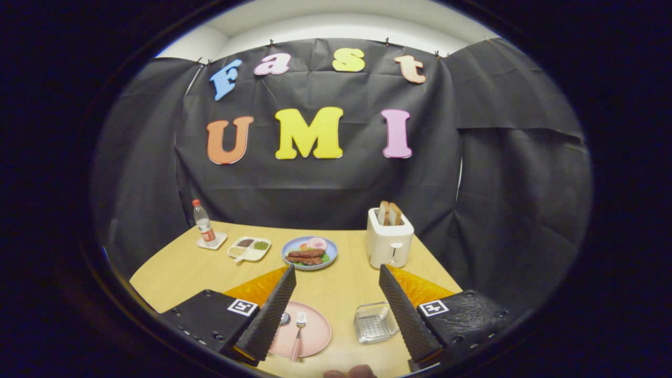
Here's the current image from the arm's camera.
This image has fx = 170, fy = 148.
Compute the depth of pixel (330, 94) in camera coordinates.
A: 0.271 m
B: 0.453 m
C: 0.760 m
C: 0.760 m
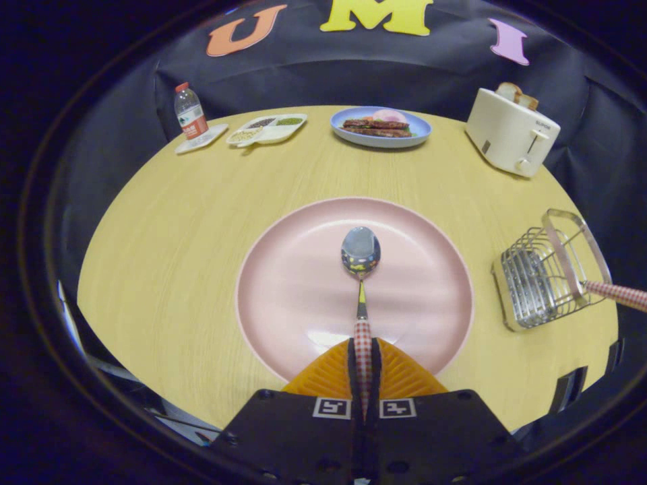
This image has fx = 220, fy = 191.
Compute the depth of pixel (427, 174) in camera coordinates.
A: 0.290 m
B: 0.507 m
A: 0.290 m
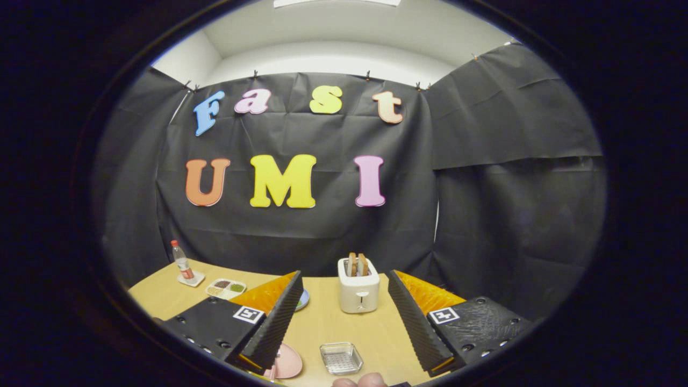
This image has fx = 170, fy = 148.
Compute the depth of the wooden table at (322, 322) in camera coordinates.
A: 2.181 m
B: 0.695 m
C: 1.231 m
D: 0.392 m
D: 0.392 m
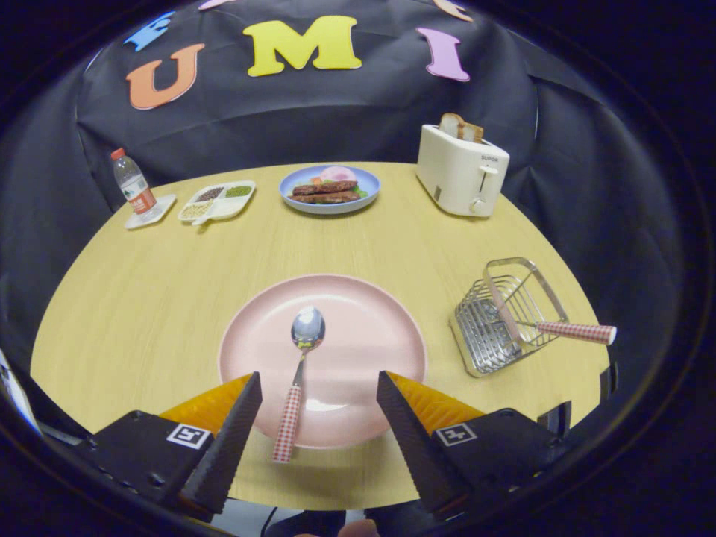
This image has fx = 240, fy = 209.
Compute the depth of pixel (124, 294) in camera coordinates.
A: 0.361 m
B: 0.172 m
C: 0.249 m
C: 0.249 m
